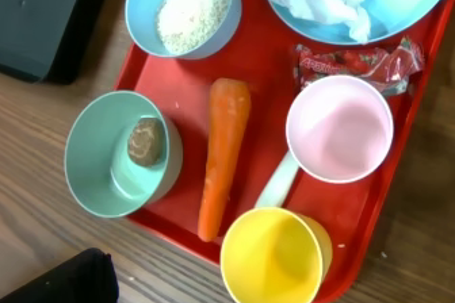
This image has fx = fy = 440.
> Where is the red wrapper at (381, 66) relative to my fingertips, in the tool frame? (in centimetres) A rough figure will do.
Right by 8 cm, then down by 5 cm, then forward by 28 cm
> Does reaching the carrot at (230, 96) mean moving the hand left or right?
Left
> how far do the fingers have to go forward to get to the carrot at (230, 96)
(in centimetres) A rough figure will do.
Approximately 29 cm
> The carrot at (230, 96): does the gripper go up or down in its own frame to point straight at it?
Down
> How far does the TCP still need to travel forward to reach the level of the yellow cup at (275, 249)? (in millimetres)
Approximately 221 mm
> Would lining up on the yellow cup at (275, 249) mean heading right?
No
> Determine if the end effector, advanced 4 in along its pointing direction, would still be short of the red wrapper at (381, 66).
Yes
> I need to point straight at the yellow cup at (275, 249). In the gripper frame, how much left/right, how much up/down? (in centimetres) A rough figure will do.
Left by 1 cm, then down by 19 cm
